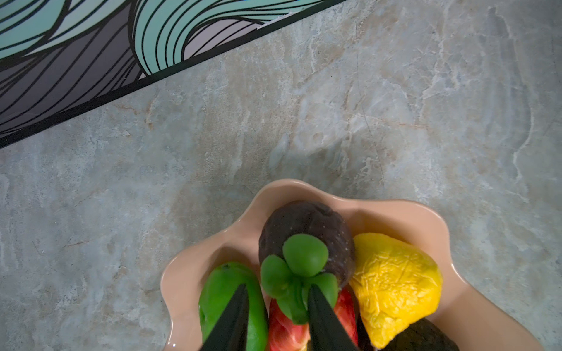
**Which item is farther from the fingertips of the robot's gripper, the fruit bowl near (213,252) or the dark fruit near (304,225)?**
The fruit bowl.

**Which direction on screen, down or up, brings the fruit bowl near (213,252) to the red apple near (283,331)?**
Down.

